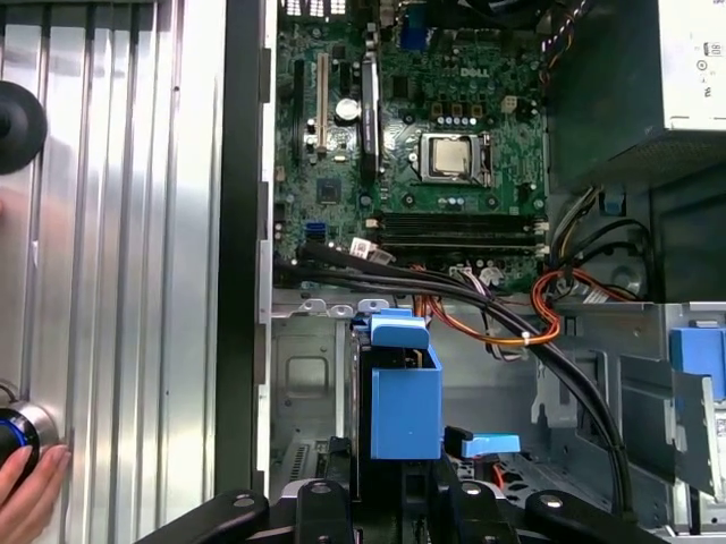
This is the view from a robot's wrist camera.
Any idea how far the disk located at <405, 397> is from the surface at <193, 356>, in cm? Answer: Approximately 32.3 cm.
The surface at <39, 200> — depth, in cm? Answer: Roughly 39.8 cm.
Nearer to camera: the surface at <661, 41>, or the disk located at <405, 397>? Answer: Looks like the disk located at <405, 397>.
